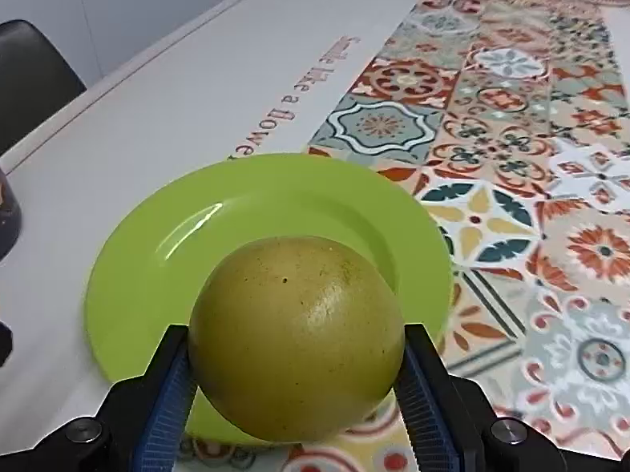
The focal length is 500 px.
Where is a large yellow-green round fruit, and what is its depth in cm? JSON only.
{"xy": [294, 322], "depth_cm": 9.1}
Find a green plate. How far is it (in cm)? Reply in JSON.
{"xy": [156, 260], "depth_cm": 31.3}
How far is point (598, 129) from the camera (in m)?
0.405
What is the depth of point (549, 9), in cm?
65.6
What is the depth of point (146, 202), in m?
0.341
